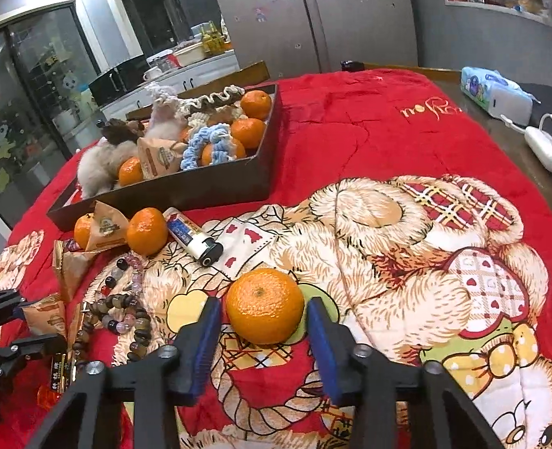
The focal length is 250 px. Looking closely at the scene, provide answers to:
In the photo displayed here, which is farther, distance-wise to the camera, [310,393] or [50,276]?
[50,276]

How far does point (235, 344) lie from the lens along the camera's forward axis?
0.118 metres

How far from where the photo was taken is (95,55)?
58.09 inches

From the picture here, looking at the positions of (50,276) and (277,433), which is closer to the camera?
(277,433)

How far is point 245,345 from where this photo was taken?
0.117 m

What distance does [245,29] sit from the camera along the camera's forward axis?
0.921m

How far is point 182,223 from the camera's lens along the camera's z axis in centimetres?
18.7

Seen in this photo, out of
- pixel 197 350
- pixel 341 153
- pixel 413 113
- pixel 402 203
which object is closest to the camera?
pixel 197 350

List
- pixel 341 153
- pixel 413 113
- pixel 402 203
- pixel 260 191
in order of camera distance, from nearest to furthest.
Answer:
1. pixel 402 203
2. pixel 260 191
3. pixel 341 153
4. pixel 413 113

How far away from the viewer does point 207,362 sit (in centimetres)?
8.0

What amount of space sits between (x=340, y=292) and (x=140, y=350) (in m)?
0.122

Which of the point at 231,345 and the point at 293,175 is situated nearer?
the point at 231,345

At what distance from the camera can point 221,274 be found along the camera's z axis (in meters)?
0.154

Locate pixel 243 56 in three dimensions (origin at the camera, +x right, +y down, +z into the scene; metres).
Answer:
(-0.148, -0.834, 1.029)

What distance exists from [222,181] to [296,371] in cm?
14.2

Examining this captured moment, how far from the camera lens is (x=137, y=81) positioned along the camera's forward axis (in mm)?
1547

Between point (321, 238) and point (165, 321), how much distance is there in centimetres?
11.2

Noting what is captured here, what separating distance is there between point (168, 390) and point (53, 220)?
0.340 meters

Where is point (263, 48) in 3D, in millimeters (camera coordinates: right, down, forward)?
(-47, -850, 991)

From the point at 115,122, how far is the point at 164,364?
272 millimetres

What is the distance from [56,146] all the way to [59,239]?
72.77 inches

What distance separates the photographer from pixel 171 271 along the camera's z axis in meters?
0.167

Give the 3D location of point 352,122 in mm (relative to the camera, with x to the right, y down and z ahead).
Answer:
(88, -117, 262)
